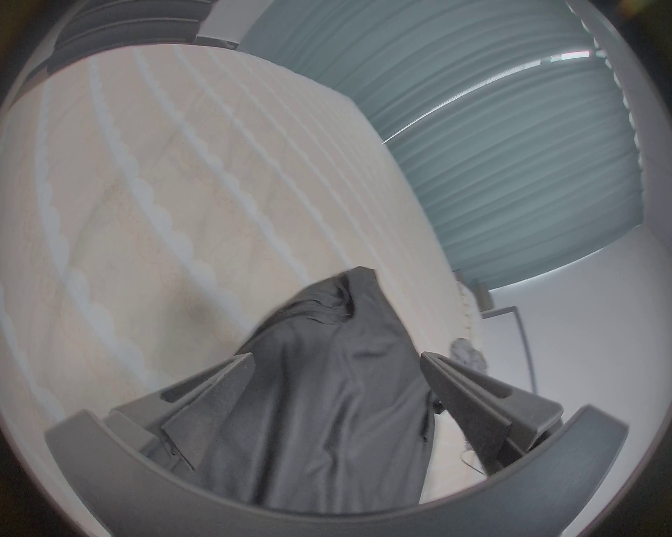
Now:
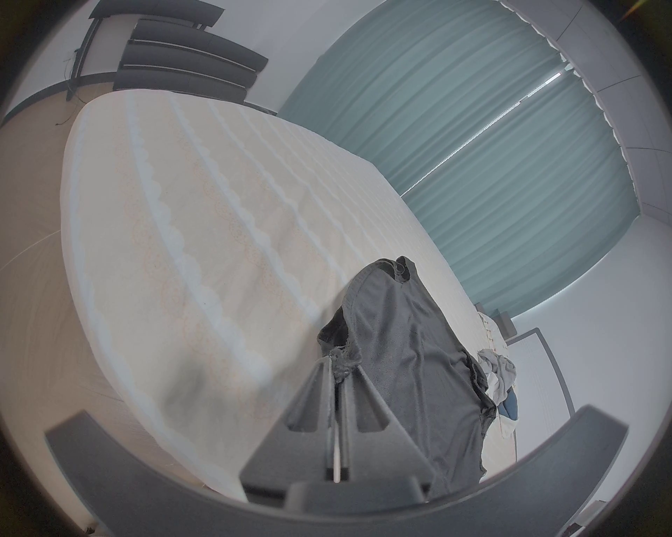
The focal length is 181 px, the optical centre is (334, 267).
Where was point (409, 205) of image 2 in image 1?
[395, 153]
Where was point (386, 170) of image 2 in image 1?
[370, 108]
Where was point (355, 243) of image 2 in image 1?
[222, 275]
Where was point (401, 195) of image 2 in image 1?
[386, 141]
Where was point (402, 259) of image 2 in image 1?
[345, 277]
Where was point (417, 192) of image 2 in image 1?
[406, 138]
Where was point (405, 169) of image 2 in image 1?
[394, 110]
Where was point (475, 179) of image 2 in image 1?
[478, 134]
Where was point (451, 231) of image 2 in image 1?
[440, 190]
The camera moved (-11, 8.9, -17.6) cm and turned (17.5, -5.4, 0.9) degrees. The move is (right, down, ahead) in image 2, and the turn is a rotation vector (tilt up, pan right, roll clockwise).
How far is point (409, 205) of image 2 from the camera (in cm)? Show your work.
In image 1: (395, 153)
Lens distortion: too large to triangulate
Estimated depth ≈ 148.2 cm
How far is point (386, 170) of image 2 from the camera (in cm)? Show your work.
In image 1: (370, 108)
Lens distortion: too large to triangulate
Estimated depth ≈ 144.9 cm
